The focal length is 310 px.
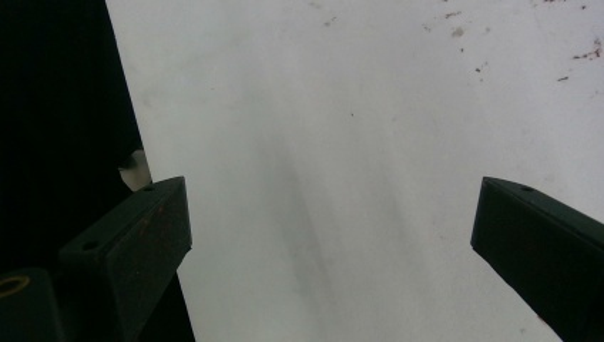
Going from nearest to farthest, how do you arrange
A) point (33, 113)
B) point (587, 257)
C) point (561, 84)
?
point (587, 257) < point (561, 84) < point (33, 113)

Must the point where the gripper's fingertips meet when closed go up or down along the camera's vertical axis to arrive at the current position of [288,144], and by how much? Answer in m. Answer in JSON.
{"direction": "up", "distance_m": 0.021}

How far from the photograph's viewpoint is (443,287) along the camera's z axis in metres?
0.157

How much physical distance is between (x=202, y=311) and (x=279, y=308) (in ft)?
0.140

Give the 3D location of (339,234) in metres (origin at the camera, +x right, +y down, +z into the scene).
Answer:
(0.020, 0.034, 0.164)

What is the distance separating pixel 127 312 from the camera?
64 mm

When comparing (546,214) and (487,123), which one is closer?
(546,214)

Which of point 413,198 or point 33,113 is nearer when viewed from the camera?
point 413,198

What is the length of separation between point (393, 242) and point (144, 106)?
0.521ft

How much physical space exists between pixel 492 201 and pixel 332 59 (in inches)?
4.46

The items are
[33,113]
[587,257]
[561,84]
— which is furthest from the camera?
[33,113]

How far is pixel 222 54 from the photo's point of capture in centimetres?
17.6

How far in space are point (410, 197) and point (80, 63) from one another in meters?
0.307

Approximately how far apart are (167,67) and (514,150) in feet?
0.637

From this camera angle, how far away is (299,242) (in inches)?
6.52

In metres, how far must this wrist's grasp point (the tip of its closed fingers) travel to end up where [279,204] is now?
0.060

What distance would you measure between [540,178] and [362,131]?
92mm

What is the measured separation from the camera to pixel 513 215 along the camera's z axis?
0.262ft

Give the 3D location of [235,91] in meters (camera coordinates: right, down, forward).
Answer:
(-0.037, -0.044, 0.174)

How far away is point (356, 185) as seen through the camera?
0.538ft

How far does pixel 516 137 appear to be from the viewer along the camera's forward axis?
0.515 feet

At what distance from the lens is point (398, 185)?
0.531ft

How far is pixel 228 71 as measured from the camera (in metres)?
0.175

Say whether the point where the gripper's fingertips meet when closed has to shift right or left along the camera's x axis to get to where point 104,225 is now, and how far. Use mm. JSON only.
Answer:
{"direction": "left", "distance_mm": 52}

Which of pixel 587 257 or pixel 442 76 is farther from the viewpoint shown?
pixel 442 76

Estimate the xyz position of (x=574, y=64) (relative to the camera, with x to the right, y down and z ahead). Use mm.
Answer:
(139, -54, 156)

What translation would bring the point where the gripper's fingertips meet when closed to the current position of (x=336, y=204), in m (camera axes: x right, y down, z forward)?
(0.010, 0.011, 0.052)
